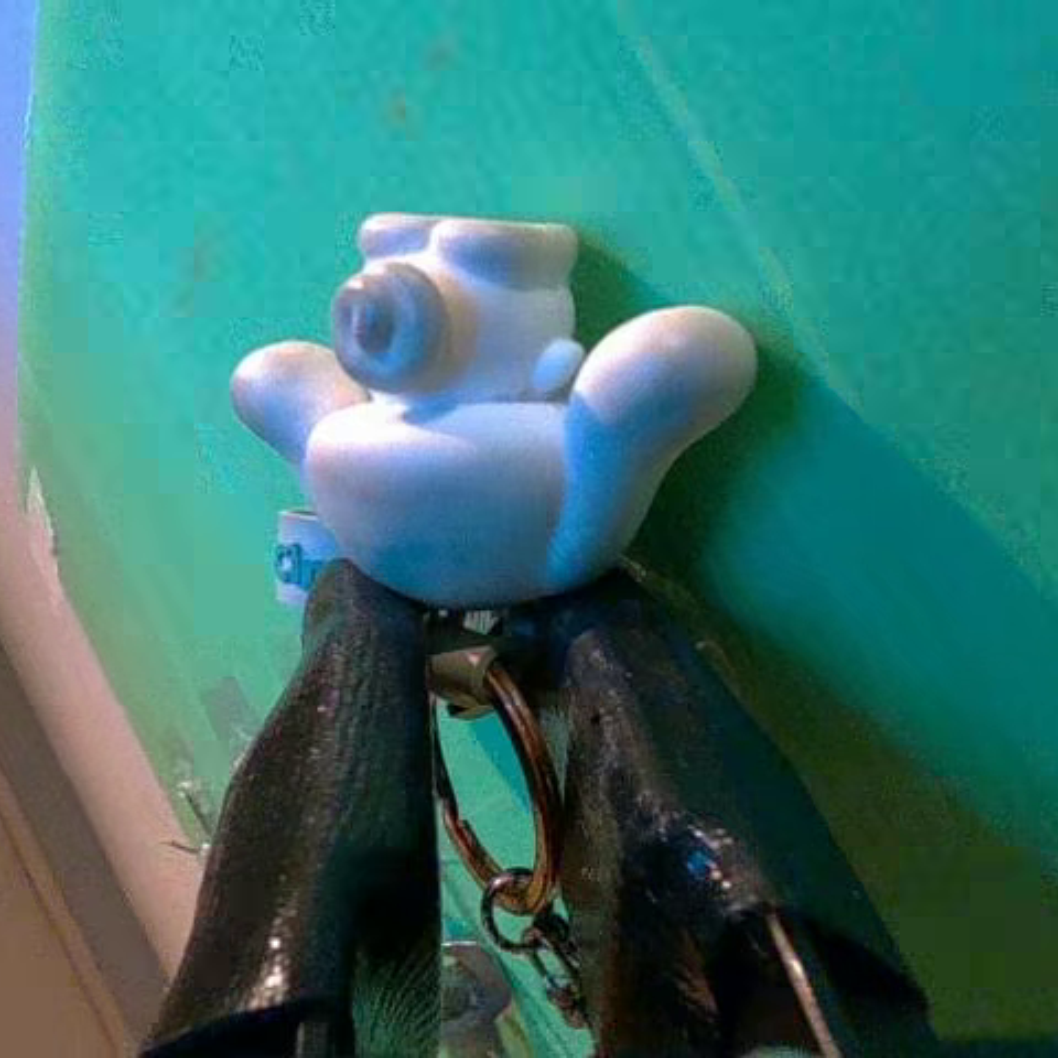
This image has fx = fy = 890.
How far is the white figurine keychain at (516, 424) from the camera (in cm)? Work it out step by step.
True size ≈ 3.5 cm
Endpoints: (341, 287), (641, 522)
Size in the image = √((641 - 341)² + (522 - 287)²) = 381 px
Depth = focal length · true size / size in the image = 890 · 3.5 / 381 = 8.2 cm
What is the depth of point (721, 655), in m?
0.093
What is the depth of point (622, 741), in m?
0.068
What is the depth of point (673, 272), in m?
0.081
